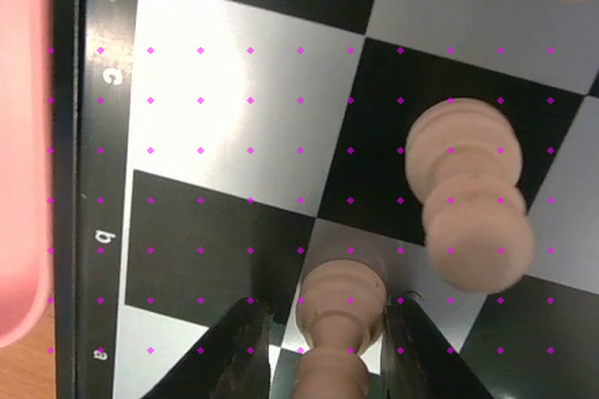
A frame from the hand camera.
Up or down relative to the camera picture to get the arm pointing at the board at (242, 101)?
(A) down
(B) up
(B)
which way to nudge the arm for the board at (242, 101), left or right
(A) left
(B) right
(A)
